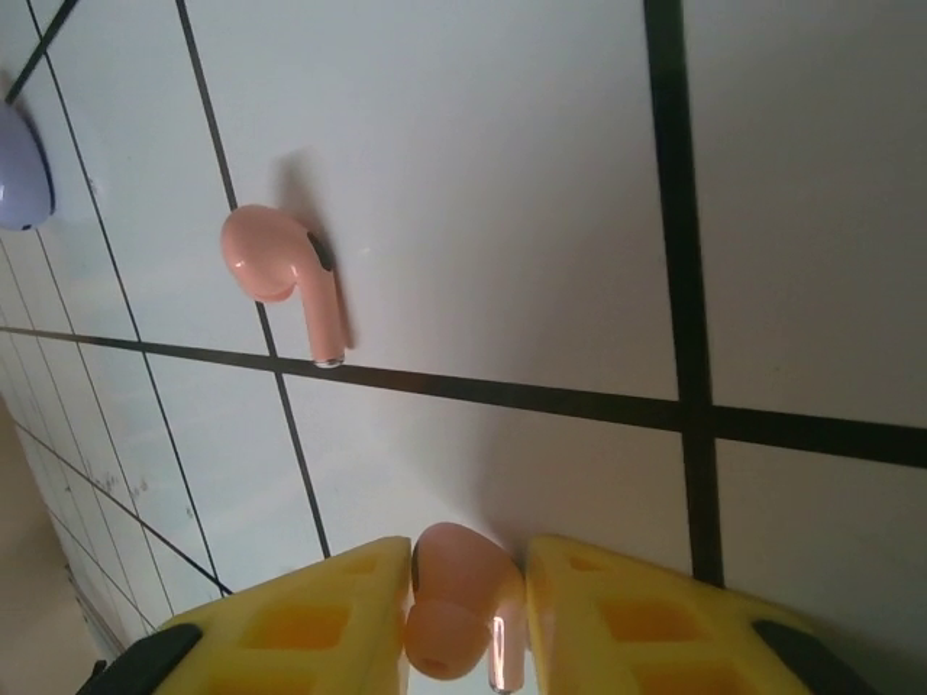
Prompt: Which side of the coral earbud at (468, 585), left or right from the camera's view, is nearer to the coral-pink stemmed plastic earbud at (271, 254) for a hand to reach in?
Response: Left

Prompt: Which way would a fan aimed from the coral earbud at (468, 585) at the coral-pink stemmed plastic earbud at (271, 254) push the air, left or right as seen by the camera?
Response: Left

